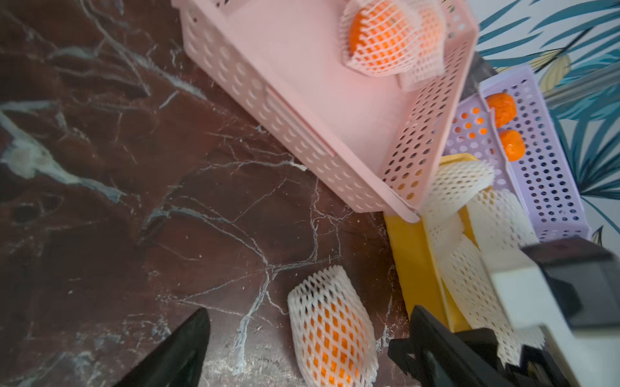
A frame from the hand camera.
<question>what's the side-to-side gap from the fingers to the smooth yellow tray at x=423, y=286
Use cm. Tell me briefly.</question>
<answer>Roughly 12.4 cm right.</answer>
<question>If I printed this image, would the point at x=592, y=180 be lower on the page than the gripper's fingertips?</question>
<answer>No.</answer>
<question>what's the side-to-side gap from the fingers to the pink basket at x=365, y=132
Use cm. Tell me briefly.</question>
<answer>Roughly 7.5 cm right.</answer>
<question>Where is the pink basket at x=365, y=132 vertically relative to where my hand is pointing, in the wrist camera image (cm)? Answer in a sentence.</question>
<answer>The pink basket at x=365, y=132 is 2.5 cm up.</answer>
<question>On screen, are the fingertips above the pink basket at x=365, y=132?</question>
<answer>No.</answer>
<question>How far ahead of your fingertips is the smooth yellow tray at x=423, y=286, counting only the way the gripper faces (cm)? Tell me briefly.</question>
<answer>Close to 10.5 cm.</answer>
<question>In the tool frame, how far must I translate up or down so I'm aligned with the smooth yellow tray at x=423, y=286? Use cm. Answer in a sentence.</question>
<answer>You'd move 10.4 cm down.</answer>
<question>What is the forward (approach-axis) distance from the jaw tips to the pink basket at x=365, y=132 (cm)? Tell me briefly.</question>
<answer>The pink basket at x=365, y=132: 23.2 cm.</answer>
